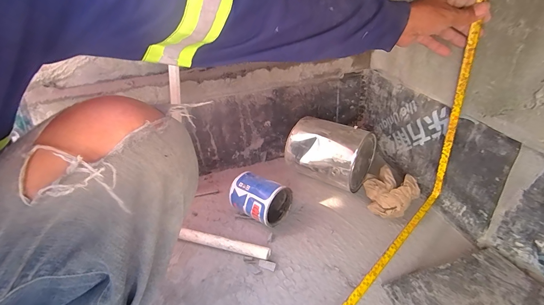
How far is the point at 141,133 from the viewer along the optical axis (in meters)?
0.20

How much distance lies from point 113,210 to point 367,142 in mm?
628

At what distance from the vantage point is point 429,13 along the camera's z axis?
41.5cm

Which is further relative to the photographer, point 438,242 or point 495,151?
point 438,242

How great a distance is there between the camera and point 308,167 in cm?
71.8

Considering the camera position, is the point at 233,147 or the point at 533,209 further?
the point at 233,147

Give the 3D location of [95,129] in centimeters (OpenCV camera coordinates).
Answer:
(-12.5, -1.7, 19.4)

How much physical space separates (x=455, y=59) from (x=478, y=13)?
90mm

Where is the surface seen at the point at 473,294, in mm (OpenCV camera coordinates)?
(329, 231, 450)

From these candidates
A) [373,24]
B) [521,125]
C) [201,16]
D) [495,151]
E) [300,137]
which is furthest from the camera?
[300,137]

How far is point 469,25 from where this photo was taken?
451mm

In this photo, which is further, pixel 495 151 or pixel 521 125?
pixel 495 151

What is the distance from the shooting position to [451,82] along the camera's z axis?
21.22 inches

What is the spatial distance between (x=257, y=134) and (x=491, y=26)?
56.4 centimetres

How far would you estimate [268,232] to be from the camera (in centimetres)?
64.8

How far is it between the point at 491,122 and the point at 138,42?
0.56 metres

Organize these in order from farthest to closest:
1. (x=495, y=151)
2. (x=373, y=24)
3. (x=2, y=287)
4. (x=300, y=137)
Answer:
(x=300, y=137)
(x=495, y=151)
(x=373, y=24)
(x=2, y=287)

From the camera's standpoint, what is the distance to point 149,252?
0.22m

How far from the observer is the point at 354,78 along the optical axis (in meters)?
0.81

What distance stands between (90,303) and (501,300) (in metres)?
0.55

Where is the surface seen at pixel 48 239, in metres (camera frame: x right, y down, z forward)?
(-0.164, 0.064, 0.201)

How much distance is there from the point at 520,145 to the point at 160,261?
0.55m

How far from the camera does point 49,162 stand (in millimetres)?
192
